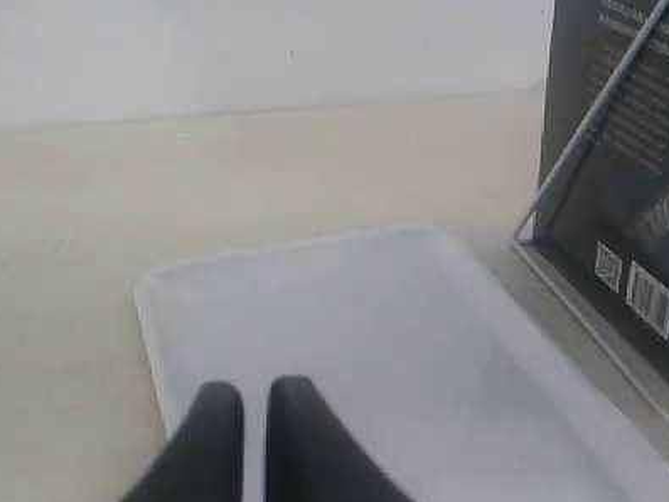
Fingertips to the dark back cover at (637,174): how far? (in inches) 12.5 in
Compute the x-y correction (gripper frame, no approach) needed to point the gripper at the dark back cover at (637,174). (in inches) right by 6.8 in, down by 1.0 in
